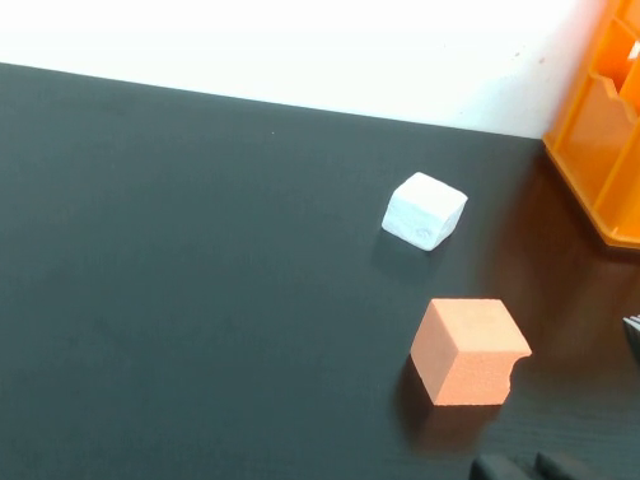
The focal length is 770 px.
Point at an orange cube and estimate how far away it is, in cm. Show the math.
Pixel: (468, 350)
Opposite edges: (410, 352), (531, 352)
Span in the image = 531 - 410 = 121 px
Actual span ≈ 6.0 cm
Depth = focal length · actual span / span in the image = 770 · 6.0 / 121 = 38.2 cm
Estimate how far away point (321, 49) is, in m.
0.582
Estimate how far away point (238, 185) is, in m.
0.507
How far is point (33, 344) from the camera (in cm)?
36.8
